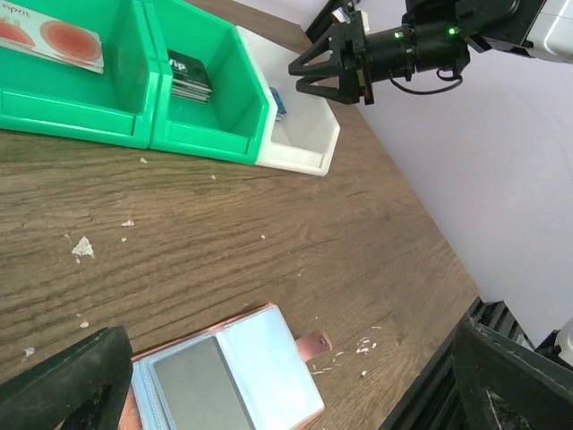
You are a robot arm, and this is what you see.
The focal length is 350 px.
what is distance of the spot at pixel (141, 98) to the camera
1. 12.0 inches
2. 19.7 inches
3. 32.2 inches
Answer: 1
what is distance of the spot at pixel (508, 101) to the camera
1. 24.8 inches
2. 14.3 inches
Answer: 1
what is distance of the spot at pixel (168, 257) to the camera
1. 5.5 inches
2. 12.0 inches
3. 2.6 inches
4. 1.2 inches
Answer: 2
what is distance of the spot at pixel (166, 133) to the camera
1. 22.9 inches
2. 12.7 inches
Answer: 2
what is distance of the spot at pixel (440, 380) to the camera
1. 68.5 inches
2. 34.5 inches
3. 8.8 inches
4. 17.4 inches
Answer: 4
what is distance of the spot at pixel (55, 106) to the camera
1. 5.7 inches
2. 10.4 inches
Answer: 2
